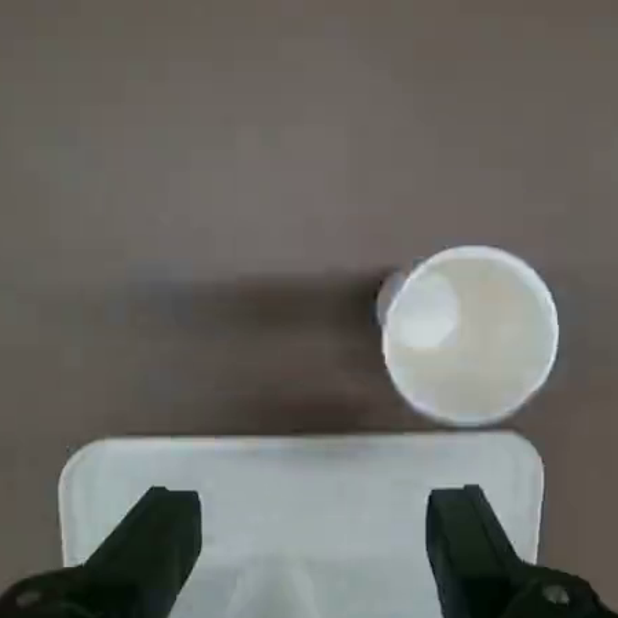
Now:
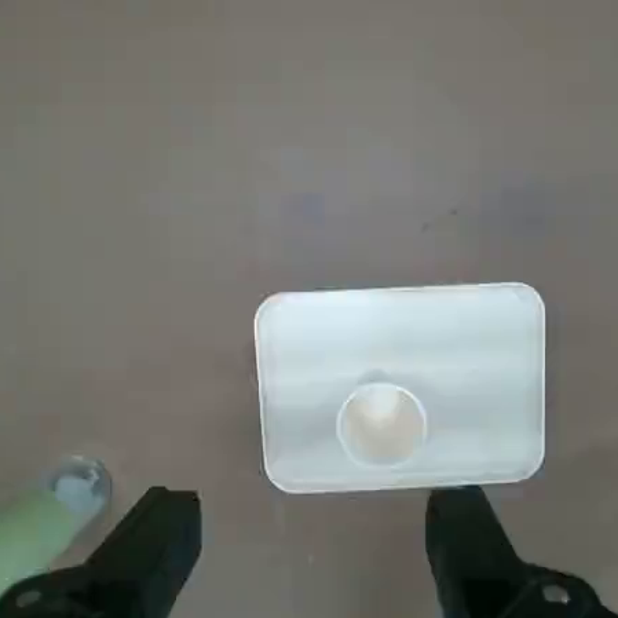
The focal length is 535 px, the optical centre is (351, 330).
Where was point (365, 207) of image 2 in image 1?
[261, 297]
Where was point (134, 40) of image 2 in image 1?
out of view
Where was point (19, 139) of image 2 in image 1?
out of view
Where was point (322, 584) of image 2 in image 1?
out of view
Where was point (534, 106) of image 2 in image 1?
[549, 150]
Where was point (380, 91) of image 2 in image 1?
[296, 101]
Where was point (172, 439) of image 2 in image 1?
out of view
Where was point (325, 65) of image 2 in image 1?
[200, 45]
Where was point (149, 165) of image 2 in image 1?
out of view
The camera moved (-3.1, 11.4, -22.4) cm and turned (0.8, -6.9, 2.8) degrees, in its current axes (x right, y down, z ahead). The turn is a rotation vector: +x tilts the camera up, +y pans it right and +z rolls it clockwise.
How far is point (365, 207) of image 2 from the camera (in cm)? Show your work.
Same point in image 1: (261, 297)
Lens distortion: small
Without the rotation = (261, 297) rotated by (-0.8, 6.9, -2.8) degrees = (325, 308)
Parallax in y = 308 - 207 = 101 px
Pixels from centre = 308 - 330 = -22 px
Depth = (focal length · move down - pixels from centre · move ahead) / parallax = (535 · 11.4 - (-22) · (-22.4)) / 101 = (6099 - 492.8) / 101 = 5606.2 / 101 = 55.5 cm
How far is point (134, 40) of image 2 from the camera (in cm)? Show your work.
Same point in image 1: out of view, so can't triangulate
Depth ≈ 53.0 cm
